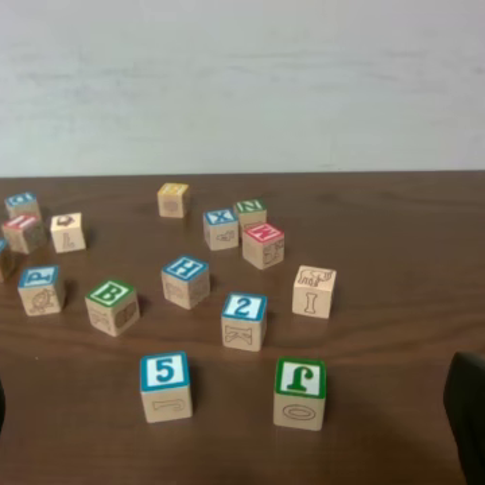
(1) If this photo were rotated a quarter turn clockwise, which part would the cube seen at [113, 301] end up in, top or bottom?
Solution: top
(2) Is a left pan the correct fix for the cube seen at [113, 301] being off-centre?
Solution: yes
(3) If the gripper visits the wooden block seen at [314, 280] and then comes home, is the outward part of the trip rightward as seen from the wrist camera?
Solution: yes
